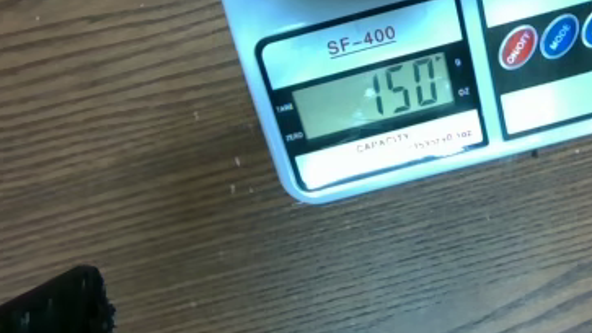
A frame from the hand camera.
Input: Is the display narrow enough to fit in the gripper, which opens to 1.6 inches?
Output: yes
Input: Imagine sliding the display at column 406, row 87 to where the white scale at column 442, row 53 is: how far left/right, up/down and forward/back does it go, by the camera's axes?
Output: right by 0.5 inches, up by 0.4 inches, back by 0.1 inches
